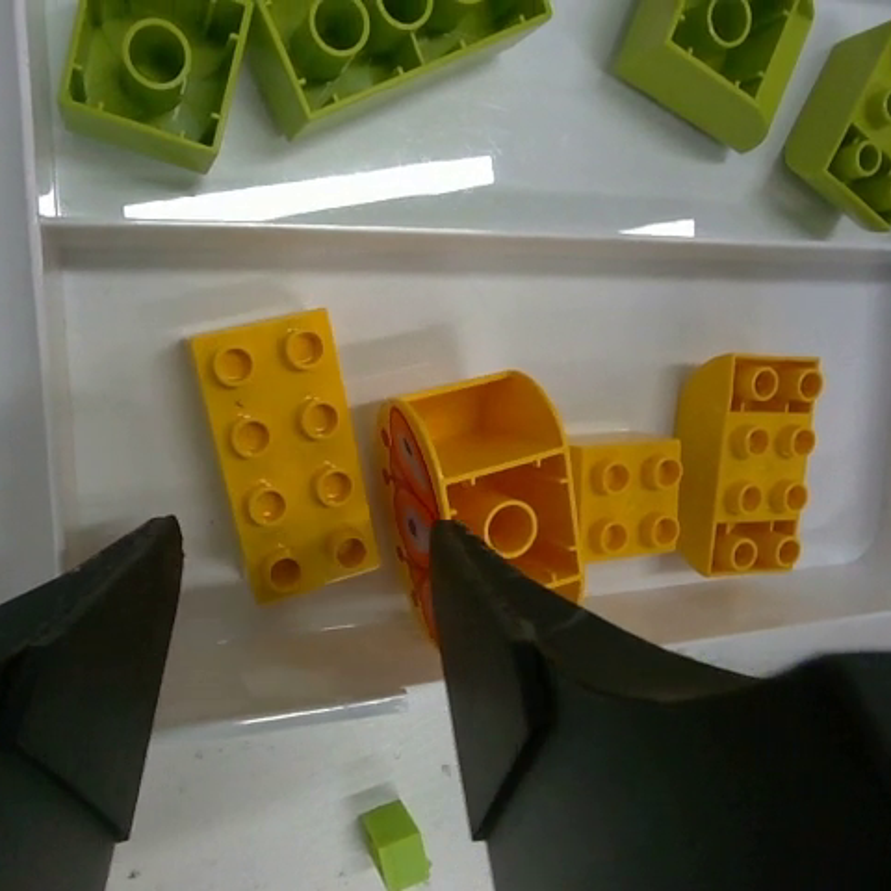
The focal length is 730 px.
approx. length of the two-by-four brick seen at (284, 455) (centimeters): 6
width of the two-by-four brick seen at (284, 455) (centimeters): 3
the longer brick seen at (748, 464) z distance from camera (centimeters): 20
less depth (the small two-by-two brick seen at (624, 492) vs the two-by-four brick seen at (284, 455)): two-by-four brick
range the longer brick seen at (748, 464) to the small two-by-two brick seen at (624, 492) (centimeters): 4
